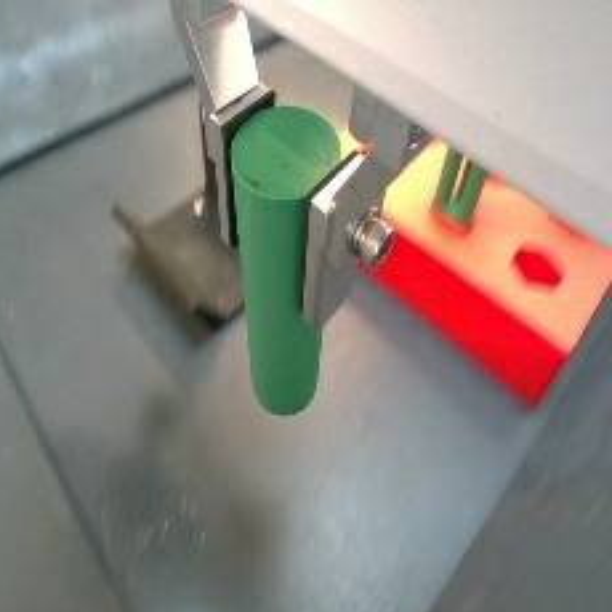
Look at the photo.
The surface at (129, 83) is 1.9 centimeters above the table.
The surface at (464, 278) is 4.6 centimeters above the table.
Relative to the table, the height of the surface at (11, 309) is 0.0 centimeters.
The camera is 25.1 centimeters above the table.
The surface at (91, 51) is 4.6 centimeters above the table.
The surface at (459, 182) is 6.8 centimeters above the table.
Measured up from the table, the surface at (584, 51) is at 22.8 centimeters.
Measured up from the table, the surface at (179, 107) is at 0.0 centimeters.
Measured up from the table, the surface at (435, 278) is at 3.3 centimeters.
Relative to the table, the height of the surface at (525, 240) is 4.9 centimeters.
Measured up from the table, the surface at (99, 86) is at 2.5 centimeters.
